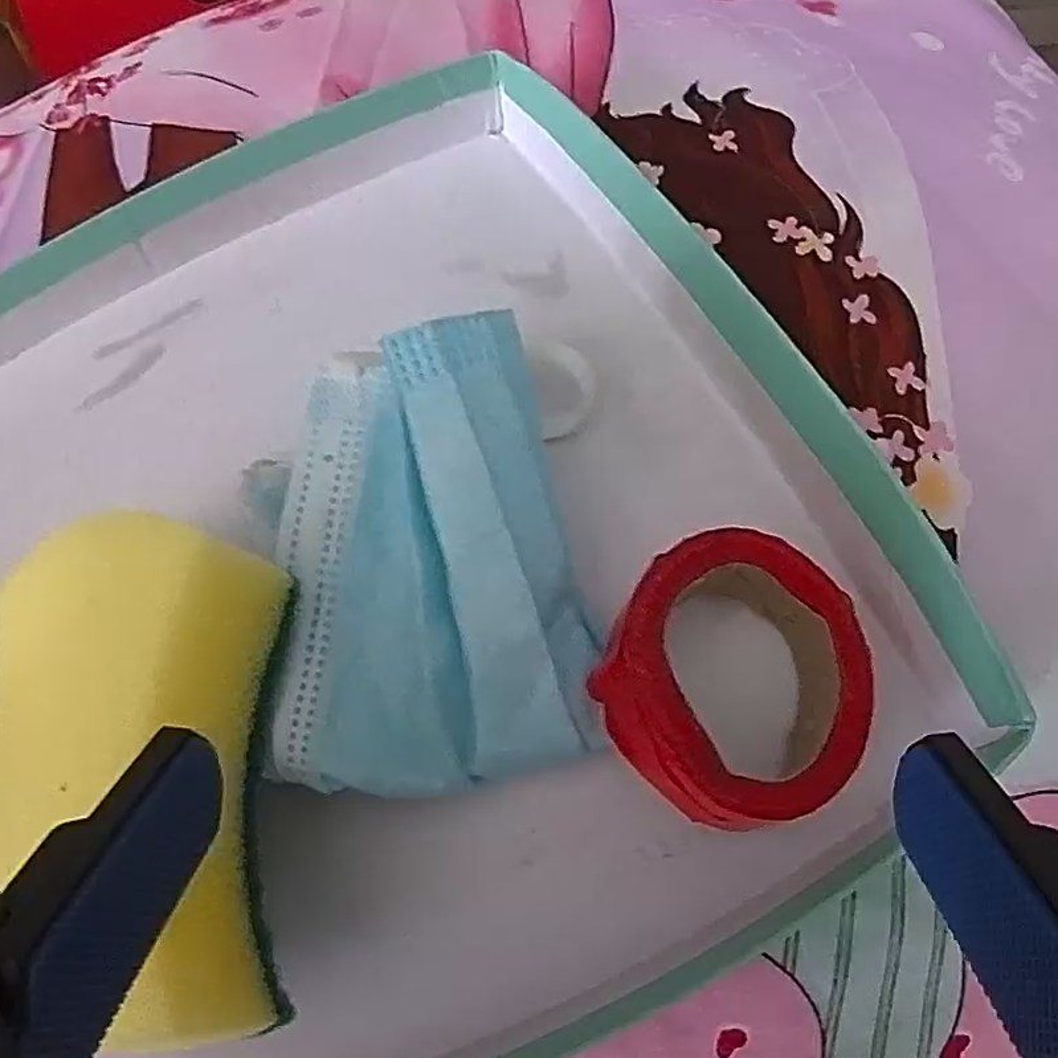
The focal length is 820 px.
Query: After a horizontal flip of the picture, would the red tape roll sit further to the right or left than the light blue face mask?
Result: left
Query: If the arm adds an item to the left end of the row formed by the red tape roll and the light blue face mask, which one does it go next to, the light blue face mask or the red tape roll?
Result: the light blue face mask
